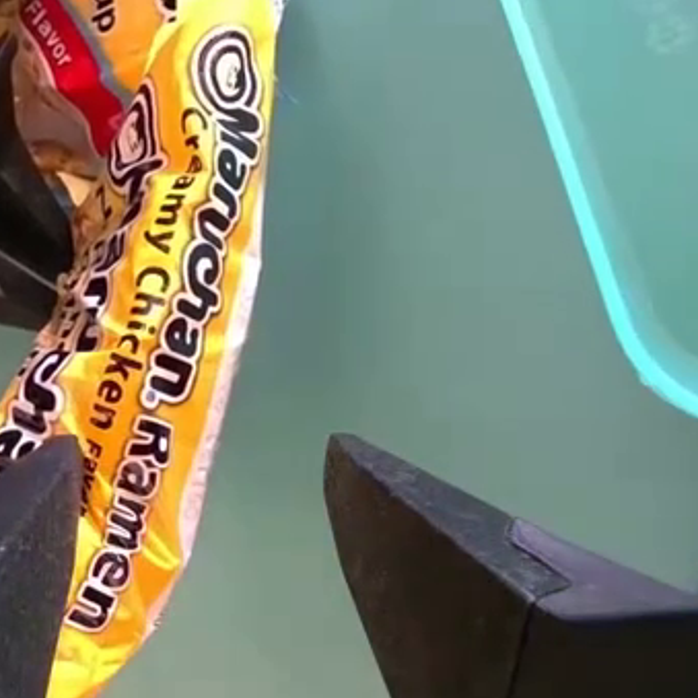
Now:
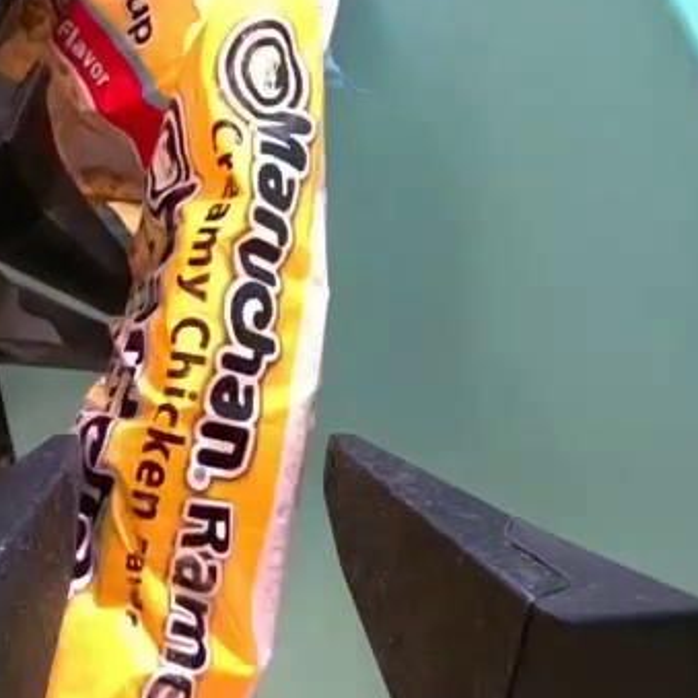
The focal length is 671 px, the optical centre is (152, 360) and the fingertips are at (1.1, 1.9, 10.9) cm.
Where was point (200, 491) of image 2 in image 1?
[150, 409]
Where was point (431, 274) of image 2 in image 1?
[340, 267]
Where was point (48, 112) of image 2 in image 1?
[11, 82]
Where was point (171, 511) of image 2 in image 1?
[124, 424]
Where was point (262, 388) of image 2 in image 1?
[205, 332]
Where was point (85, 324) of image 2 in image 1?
[25, 282]
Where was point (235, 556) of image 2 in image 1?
[171, 469]
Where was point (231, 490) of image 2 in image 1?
[173, 413]
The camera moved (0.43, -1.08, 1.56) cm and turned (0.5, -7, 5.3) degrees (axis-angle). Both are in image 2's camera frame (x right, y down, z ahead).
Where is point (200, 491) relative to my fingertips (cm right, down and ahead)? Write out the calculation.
Same point in image 1: (150, 409)
Lens distortion: small
With the camera's turn undone = (150, 409) rotated by (-0.5, 7, -5.3) degrees = (237, 411)
Shift in y = 411 − 491 = -80 px
Pixels from centre = 411 − 360 = 51 px
Depth = (focal length × move down − pixels from centre × move ahead) / shift = (671 × (-1.08) − 51 × 1.56) / (-80) = (-724.68 − 79.56) / (-80) = -804.24 / (-80) = 10.1 cm
Right of the camera = (x − centre x) × depth / focal length = (200 − 152) × 10.1 / 671 = 0.7 cm
Down from the camera = (y − centre y) × depth / focal length = (491 − 360) × 10.1 / 671 = 2.0 cm
Offset = (right, down, depth) − fingertips = (0.7, 2.0, 10.1) − (1.1, 1.9, 10.9) = (-0.4, 0.1, -0.8) cm
Would closing now pinch that exact spot? yes
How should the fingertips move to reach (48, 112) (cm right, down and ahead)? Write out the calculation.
Same point in image 1: (11, 82)
Lens distortion: small
With the camera's turn undone = (11, 82) rotated by (-0.5, 7, -5.3) degrees = (71, 104)
Shift in x = 71 − 48 = 23 px
Pixels from centre = 71 − 152 = -81 px
Depth = (focal length × move right − pixels from centre × move ahead) / shift = (671 × 0.43 − (-81) × 1.56) / 23 = (288.53 − (-126.36)) / 23 = 414.89 / 23 = 18.0 cm
Right of the camera = (x − centre x) × depth / focal length = (48 − 152) × 18.0 / 671 = -2.8 cm
Down from the camera = (y − centre y) × depth / focal length = (112 − 360) × 18.0 / 671 = -6.7 cm
Offset = (right, down, depth) − fingertips = (-2.8, -6.7, 18.0) − (1.1, 1.9, 10.9) = (-3.9, -8.6, 7.1) cm
Would closing now pinch that exact spot? no
